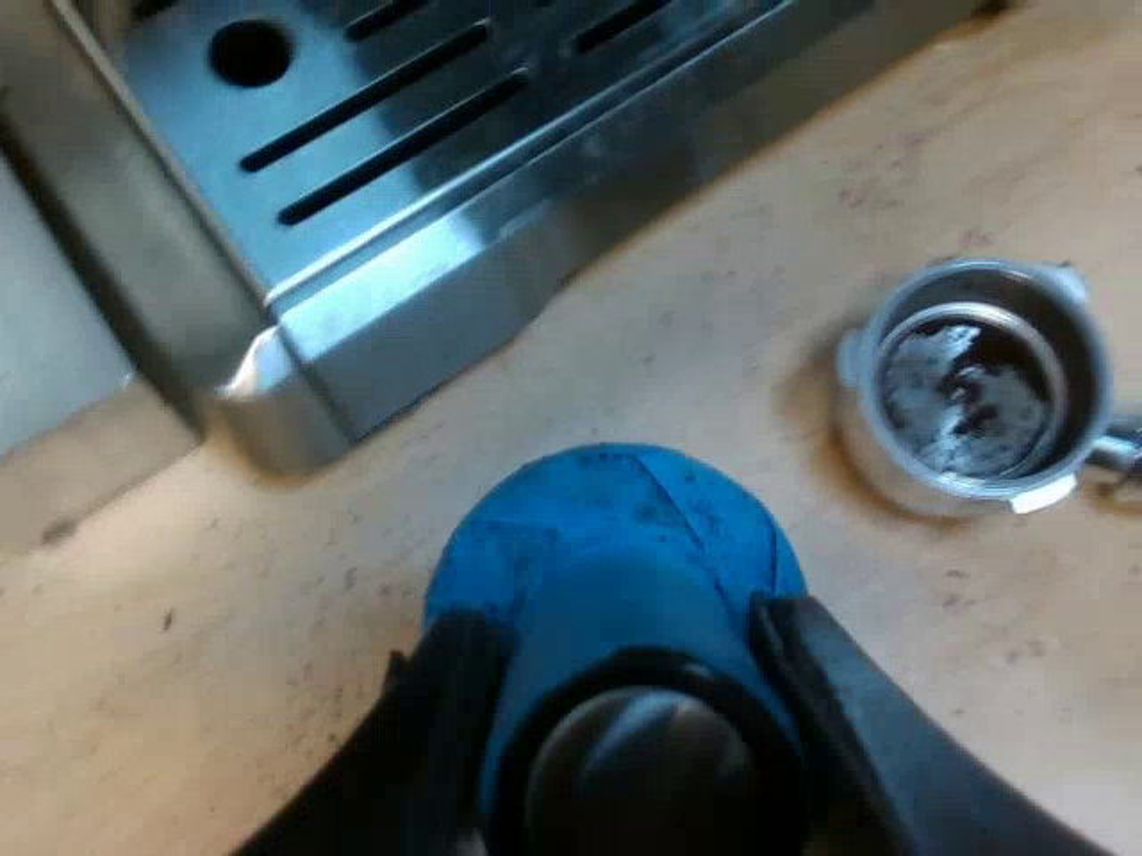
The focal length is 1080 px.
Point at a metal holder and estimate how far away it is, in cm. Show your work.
Position in the image: (860, 402)
Edges: (974, 259), (974, 514)
Apparent size = 514 - 259 = 255 px
True size: about 6.3 cm
Depth = focal length * true size / apparent size = 1080 * 6.3 / 255 = 26.7 cm
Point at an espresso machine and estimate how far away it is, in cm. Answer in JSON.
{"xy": [411, 197], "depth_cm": 24.6}
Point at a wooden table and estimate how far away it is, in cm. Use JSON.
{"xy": [179, 676], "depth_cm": 26.9}
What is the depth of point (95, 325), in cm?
23.9
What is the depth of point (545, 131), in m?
0.254
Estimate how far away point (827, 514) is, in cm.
29.2
